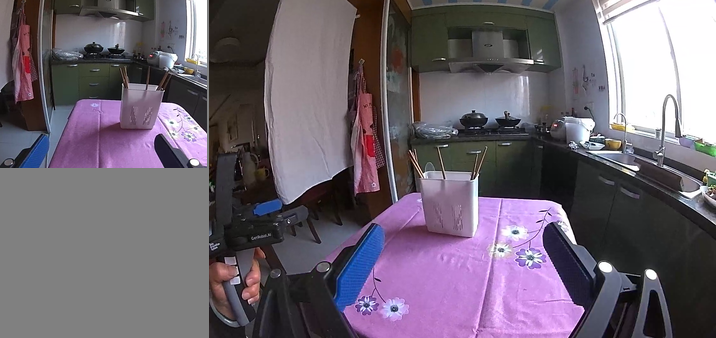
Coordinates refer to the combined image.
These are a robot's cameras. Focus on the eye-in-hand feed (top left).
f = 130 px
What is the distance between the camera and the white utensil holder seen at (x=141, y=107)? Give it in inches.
roughly 16.4 inches
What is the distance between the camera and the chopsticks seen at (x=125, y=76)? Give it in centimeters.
roughly 39.1 centimeters
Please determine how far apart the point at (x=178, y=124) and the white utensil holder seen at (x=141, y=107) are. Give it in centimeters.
roughly 22.8 centimeters
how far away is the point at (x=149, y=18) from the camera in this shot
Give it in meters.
roughly 2.081 meters
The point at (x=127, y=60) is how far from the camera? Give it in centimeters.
roughly 204.1 centimeters
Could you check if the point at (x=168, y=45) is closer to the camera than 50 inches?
no
